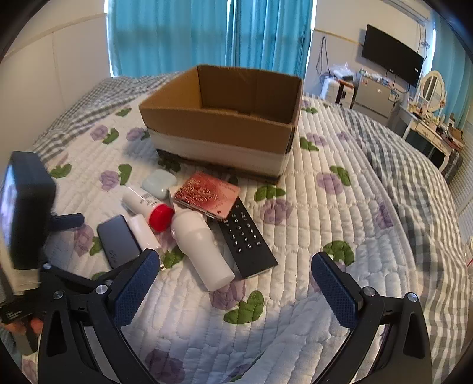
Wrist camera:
**A mislabeled point sits on the black remote although it was supposed to mark the red cap located at (x=161, y=218). Is the mistake an offset to the left or right?**
right

**Is a small rightward camera yaw a good way to centre the red cap located at (x=161, y=218)?**
no

**Claim one says the red patterned case located at (x=206, y=194) is the smaller object; claim two says the open cardboard box located at (x=222, y=118) is the smaller object. Which is wrong, claim two or claim one?**
claim two

**If the camera had to dodge the pale blue earbud case located at (x=158, y=180), which way should it dodge, left or right?**
right

